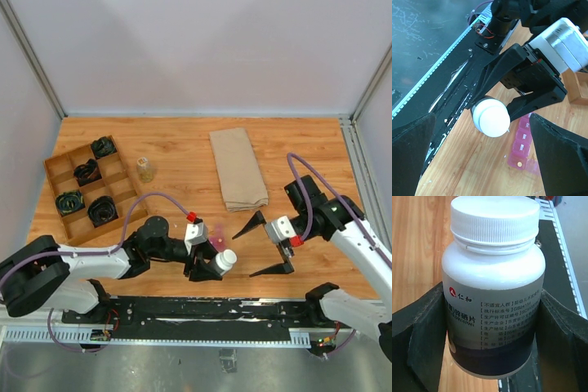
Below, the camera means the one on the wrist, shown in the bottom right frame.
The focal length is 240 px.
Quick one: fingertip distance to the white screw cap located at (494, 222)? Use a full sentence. Distance from the claw tips to the white screw cap located at (494, 222) is estimated at 0.070 meters.
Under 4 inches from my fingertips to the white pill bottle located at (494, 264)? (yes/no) Yes
